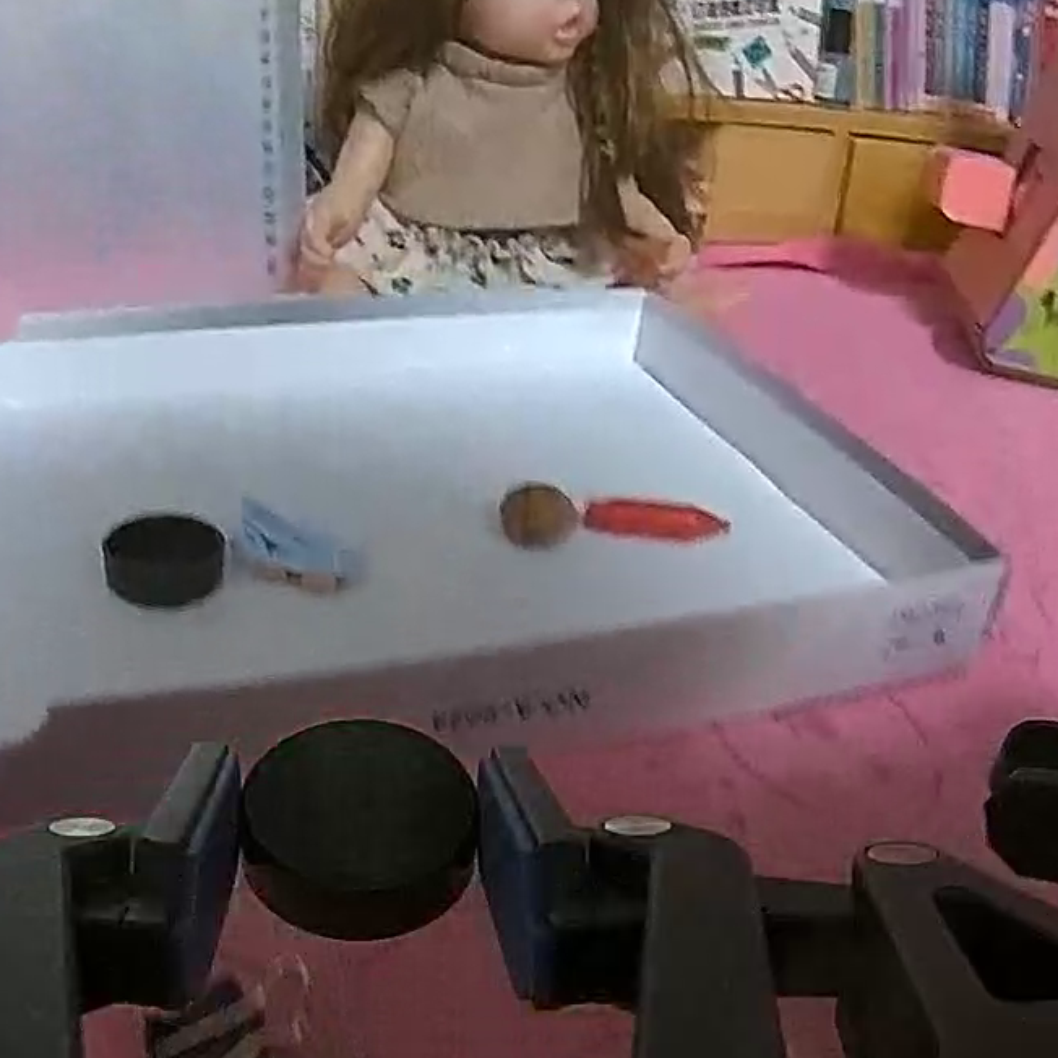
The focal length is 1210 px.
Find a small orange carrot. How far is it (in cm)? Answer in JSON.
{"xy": [658, 520], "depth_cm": 36.7}
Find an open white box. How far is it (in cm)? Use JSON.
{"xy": [844, 670], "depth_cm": 29.6}
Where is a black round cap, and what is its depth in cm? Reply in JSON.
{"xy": [361, 833], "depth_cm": 12.7}
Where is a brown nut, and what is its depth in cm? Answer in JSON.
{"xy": [536, 516], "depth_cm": 35.7}
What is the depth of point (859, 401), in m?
0.491
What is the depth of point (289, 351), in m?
0.453
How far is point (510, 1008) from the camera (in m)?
0.214
